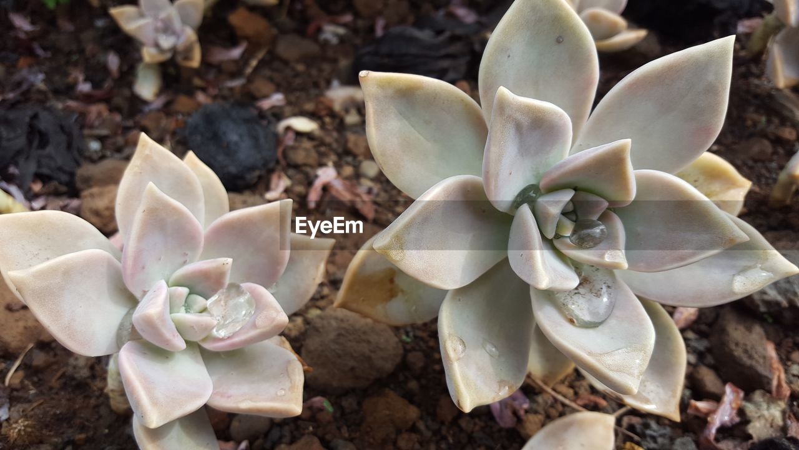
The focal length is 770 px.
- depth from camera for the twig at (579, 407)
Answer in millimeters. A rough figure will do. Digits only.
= 182
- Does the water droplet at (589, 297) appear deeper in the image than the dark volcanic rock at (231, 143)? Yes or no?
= No.
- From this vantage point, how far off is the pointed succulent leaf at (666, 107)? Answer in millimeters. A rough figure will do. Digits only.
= 152
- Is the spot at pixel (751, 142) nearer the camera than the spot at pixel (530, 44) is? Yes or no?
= No.
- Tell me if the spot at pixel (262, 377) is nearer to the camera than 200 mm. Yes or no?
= Yes.
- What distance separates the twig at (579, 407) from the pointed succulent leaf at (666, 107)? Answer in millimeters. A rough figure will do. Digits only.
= 74
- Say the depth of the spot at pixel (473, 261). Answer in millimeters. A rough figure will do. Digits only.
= 149
